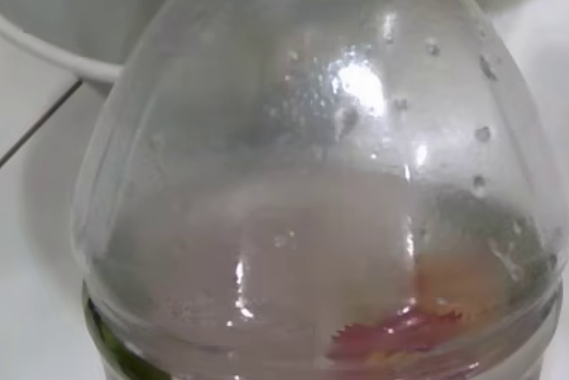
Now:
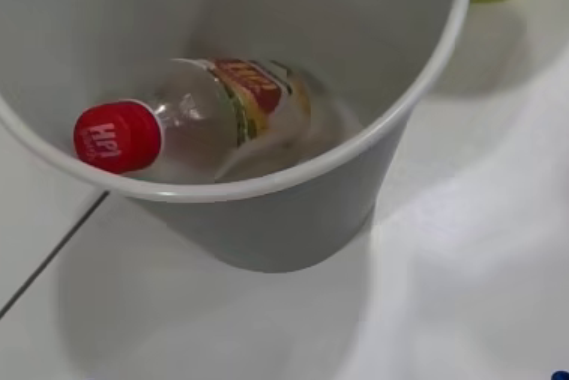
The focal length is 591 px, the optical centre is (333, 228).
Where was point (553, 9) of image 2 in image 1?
out of view
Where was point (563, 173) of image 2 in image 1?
[544, 100]
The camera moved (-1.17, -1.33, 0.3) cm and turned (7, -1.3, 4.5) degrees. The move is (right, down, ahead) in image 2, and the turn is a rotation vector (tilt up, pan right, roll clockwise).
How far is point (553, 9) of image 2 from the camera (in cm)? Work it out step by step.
In image 1: out of view, so can't triangulate
Estimated depth ≈ 49.2 cm
